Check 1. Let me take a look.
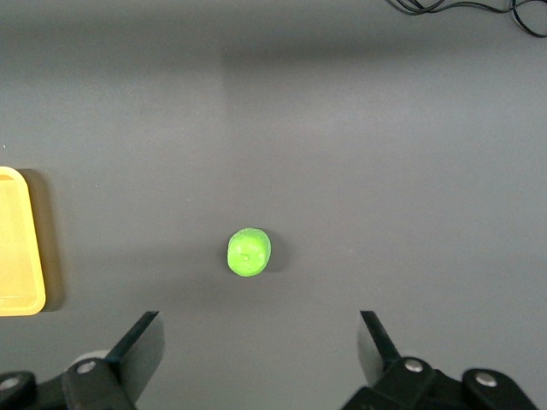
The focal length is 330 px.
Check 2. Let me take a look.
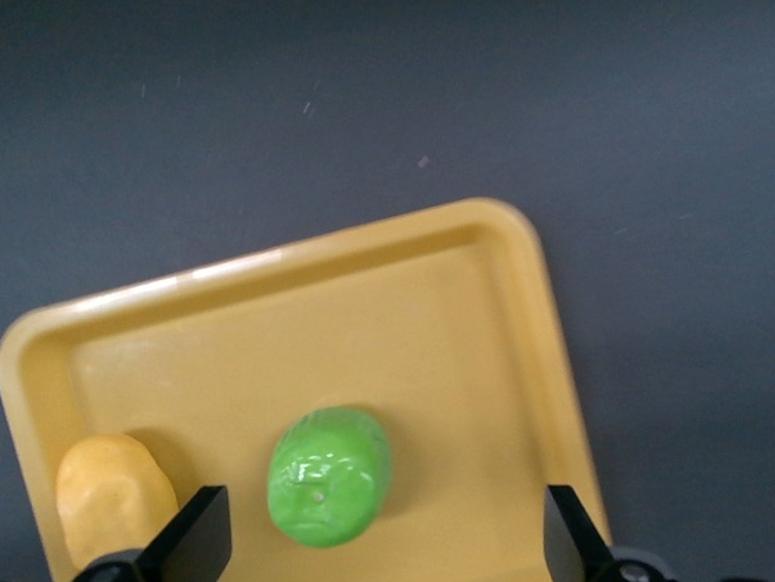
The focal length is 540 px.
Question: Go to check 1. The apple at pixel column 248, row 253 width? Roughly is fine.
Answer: About 7 centimetres, judging by the image.

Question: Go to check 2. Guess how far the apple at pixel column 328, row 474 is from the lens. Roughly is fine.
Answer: Approximately 28 centimetres.

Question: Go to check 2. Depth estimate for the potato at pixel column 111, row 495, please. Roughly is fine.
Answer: Somewhere near 29 centimetres.

